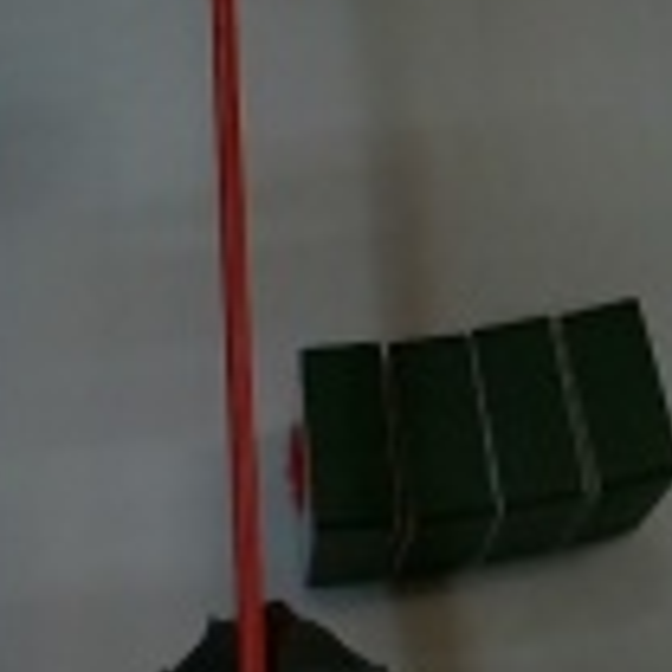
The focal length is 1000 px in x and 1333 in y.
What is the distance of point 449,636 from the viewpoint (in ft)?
0.832

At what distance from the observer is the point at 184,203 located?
0.964 feet

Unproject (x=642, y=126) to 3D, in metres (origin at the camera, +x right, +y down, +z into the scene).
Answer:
(0.088, -0.045, 0.309)

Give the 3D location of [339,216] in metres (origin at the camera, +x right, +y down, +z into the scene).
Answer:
(0.000, -0.025, 0.293)

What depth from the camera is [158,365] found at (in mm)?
275

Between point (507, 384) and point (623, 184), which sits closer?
point (507, 384)

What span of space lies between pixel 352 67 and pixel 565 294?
81mm

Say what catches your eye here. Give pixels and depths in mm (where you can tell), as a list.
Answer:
- red knife [229, 248]
- sushi [494, 442]: 236 mm
- white board [571, 119]: 309 mm

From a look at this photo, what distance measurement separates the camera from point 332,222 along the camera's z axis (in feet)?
0.959

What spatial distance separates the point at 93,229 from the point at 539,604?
0.146 meters

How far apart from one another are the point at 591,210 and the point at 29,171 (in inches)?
6.43

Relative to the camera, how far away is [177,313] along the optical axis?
28.1 centimetres

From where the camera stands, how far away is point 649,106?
0.311 meters

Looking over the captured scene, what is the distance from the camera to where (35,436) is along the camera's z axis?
26.5 centimetres

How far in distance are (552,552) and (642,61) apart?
0.121 m

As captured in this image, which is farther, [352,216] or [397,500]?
[352,216]

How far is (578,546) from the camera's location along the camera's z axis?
262 millimetres

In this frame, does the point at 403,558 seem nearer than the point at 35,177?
Yes
